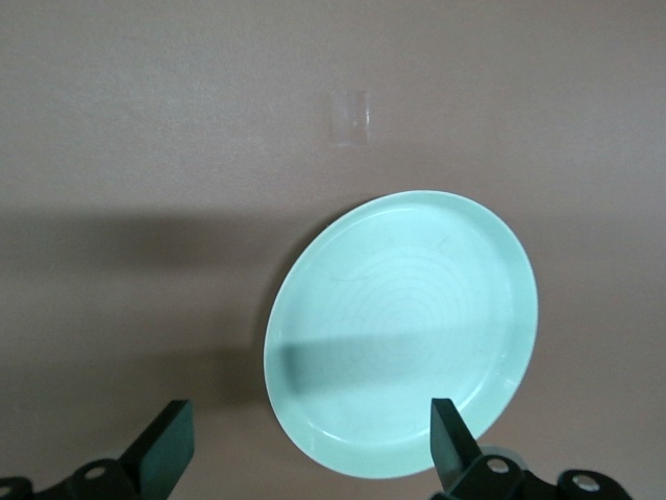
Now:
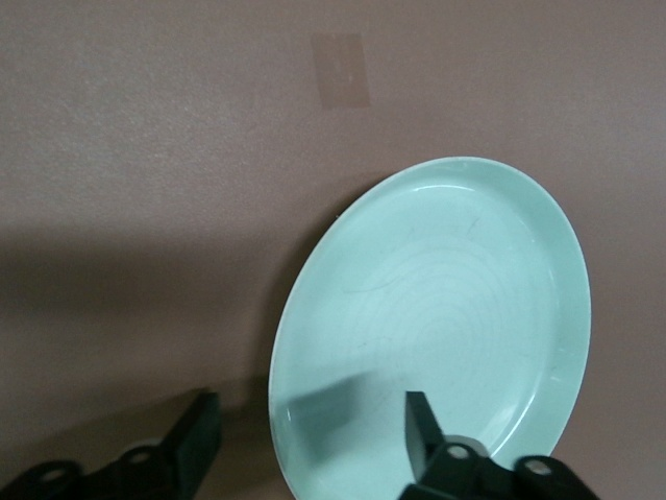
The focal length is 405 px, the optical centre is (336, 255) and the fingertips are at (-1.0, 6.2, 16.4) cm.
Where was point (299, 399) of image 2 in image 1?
[288, 348]
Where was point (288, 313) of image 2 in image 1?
[285, 288]
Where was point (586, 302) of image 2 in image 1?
[533, 319]
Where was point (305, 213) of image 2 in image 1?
[310, 218]
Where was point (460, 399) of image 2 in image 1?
[417, 374]
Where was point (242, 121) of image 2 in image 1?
[271, 151]
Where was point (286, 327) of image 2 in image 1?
[283, 298]
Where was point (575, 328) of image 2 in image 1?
[523, 336]
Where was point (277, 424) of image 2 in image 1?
[269, 360]
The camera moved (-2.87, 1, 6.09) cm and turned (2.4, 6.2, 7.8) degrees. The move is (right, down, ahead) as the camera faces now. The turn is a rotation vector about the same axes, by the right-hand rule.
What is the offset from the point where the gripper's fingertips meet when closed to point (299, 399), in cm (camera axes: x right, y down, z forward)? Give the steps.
Match in image 1: (288, 348)
Lens distortion: small
Corrected for the turn = (288, 348) rotated by (-2.4, -6.2, -7.8) degrees = (257, 377)
Shift in x = 257 - 299 = -42 px
Pixels from centre = 257 - 336 = -79 px
Depth = (focal length * move right - pixels from centre * move ahead) / shift = (405 * (-2.87) - (-79) * 6.09) / (-42) = (-1162.35 - (-481.11)) / (-42) = -681.24 / (-42) = 16.2 cm
Right of the camera = (x - centre x) * depth / focal length = (299 - 336) * 16.2 / 405 = -1.5 cm
Down from the camera = (y - centre y) * depth / focal length = (399 - 255) * 16.2 / 405 = 5.8 cm
Offset = (right, down, depth) - fingertips = (-1.5, 5.8, 16.2) - (-1.0, 6.2, 16.4) = (-0.5, -0.4, -0.2) cm
Is that point where the fingertips would close? yes
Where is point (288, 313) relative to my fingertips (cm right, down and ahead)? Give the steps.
Match in image 1: (285, 288)
Lens distortion: small
Corrected for the turn = (285, 288) rotated by (-2.4, -6.2, -7.8) degrees = (246, 316)
Shift in x = 246 - 288 = -42 px
Pixels from centre = 246 - 336 = -90 px
Depth = (focal length * move right - pixels from centre * move ahead) / shift = (405 * (-2.87) - (-90) * 6.09) / (-42) = (-1162.35 - (-548.1)) / (-42) = -614.25 / (-42) = 14.6 cm
Right of the camera = (x - centre x) * depth / focal length = (288 - 336) * 14.6 / 405 = -1.7 cm
Down from the camera = (y - centre y) * depth / focal length = (313 - 255) * 14.6 / 405 = 2.1 cm
Offset = (right, down, depth) - fingertips = (-1.7, 2.1, 14.6) - (-1.0, 6.2, 16.4) = (-0.7, -4.1, -1.8) cm
Is that point where the fingertips would close? no
